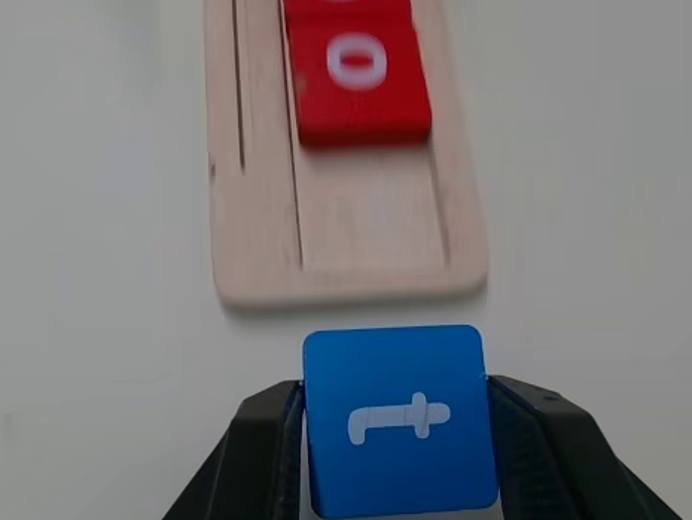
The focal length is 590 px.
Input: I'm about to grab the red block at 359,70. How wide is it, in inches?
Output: approximately 1.2 inches
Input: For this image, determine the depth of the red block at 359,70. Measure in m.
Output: approximately 0.137 meters
